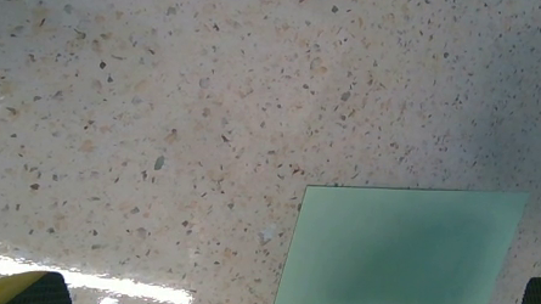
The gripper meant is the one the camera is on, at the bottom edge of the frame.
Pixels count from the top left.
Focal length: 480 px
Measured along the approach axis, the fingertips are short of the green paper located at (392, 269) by 134mm.
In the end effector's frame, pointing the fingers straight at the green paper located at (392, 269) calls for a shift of 55mm right and 123mm down.
